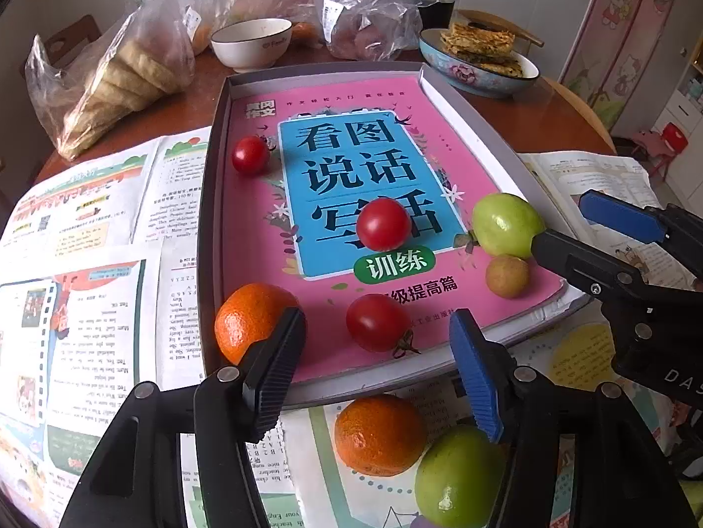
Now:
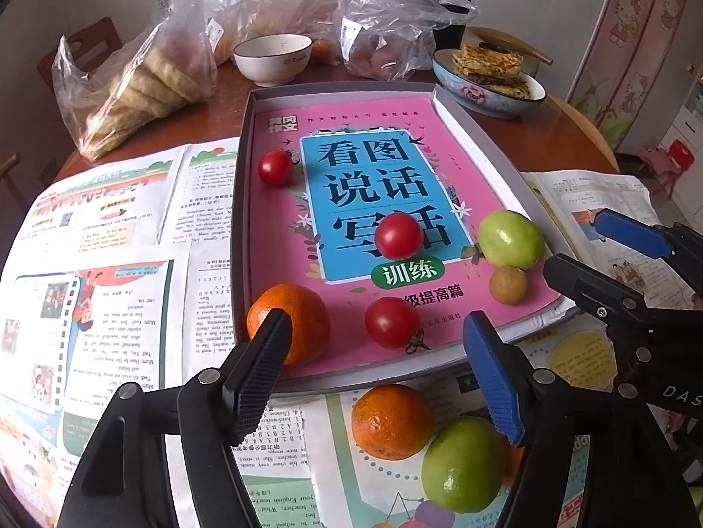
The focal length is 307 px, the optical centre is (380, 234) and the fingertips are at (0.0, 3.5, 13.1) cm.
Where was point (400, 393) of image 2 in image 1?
[387, 405]
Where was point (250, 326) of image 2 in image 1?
[217, 331]
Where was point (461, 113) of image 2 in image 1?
[451, 92]
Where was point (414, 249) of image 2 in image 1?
[401, 238]
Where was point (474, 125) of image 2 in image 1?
[464, 104]
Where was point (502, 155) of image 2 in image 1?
[496, 135]
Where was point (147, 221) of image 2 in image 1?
[121, 219]
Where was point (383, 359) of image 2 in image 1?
[368, 364]
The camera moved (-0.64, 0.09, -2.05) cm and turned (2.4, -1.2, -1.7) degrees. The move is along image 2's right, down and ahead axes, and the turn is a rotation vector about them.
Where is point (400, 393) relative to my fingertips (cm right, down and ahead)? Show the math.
Same point in image 1: (387, 405)
Lens distortion: large, but it mostly cancels out here
With the camera's turn undone = (387, 405) rotated by (-2.4, 1.2, 1.7) degrees = (388, 423)
Parallax in y = 423 − 393 = 30 px
Pixels from centre = 423 − 234 = 189 px
Depth = (focal length × move down − pixels from centre × move ahead) ÷ parallax = (307 × 0.09 − 189 × (-2.05)) ÷ 30 = (27.63 − (-387.45)) ÷ 30 = 415.08 ÷ 30 = 13.8 cm
Right of the camera ≈ 1.0 cm
Down from the camera ≈ 7.9 cm
Offset = (right, down, depth) − fingertips = (1.0, 7.9, 13.8) − (0.0, 3.5, 13.1) = (1.0, 4.4, 0.7) cm
Between the fingers? no
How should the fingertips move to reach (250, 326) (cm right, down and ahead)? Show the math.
Same point in image 1: (217, 331)
Lens distortion: too large to triangulate
Depth ≈ 13.4 cm
Right of the camera ≈ -6.3 cm
Down from the camera ≈ 4.4 cm
Offset = (right, down, depth) − fingertips = (-6.3, 4.4, 13.4) − (0.0, 3.5, 13.1) = (-6.3, 0.9, 0.3) cm
Between the fingers? no
